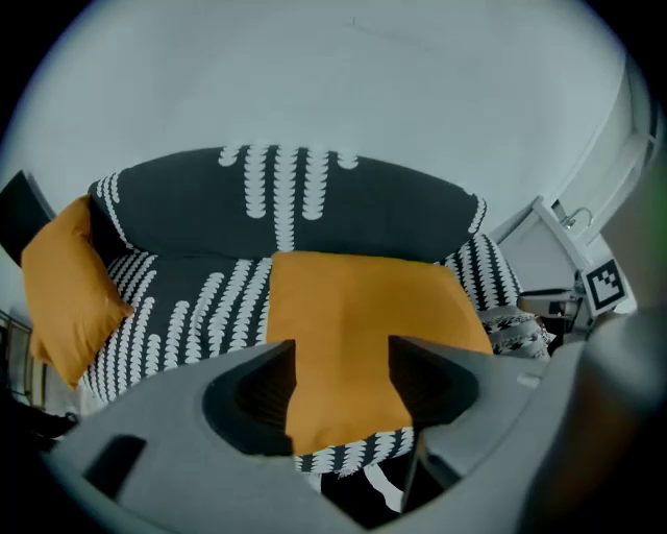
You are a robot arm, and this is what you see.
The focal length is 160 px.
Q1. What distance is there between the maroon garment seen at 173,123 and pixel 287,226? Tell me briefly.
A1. I can't spot any maroon garment.

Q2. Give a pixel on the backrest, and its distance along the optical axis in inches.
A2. 312,208, 13.7 in

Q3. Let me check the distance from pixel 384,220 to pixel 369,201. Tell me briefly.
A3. Best guess: 2.6 in.

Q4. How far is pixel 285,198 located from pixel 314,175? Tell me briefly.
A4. Somewhere around 3.2 in.

